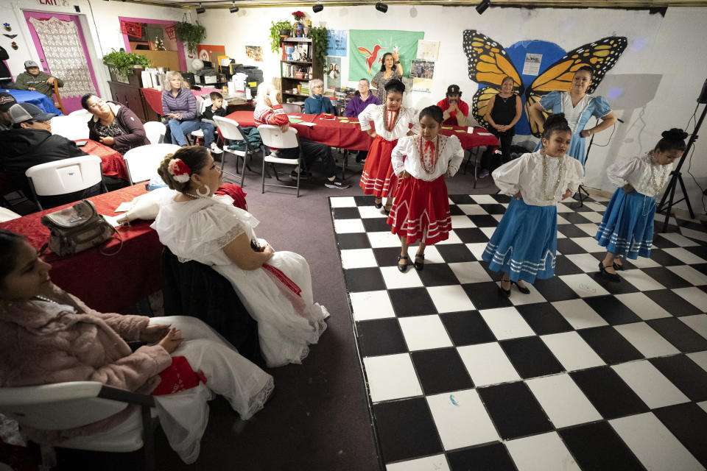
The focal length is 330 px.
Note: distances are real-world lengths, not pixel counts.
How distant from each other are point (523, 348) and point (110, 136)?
179 inches

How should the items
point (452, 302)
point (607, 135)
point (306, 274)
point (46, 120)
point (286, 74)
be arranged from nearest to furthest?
point (306, 274), point (452, 302), point (46, 120), point (607, 135), point (286, 74)

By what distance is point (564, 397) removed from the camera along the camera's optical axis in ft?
6.42

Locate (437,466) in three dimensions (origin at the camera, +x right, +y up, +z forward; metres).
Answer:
(0.41, -1.12, 1.61)

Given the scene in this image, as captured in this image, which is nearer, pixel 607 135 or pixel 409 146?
pixel 409 146

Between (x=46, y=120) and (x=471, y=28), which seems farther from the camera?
(x=471, y=28)

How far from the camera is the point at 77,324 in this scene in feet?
3.77

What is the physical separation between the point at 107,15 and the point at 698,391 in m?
11.6

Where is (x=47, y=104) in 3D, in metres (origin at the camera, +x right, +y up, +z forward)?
(-5.07, 2.16, 5.48)

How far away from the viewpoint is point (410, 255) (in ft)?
10.8

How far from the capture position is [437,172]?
264 cm

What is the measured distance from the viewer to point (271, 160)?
4.21 metres

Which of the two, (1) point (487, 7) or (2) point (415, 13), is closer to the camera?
(1) point (487, 7)

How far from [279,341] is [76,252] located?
1.13 meters

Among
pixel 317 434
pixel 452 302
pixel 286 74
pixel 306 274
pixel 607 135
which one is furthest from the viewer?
pixel 286 74

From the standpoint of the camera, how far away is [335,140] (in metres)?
4.54

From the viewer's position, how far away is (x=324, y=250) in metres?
3.25

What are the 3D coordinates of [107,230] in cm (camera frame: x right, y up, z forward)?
(-127, 2, 171)

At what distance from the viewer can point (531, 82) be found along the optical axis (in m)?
5.28

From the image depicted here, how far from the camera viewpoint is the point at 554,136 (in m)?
2.19

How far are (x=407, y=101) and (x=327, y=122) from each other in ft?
8.02

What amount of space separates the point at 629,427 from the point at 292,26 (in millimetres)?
7995

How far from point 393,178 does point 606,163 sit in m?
3.49
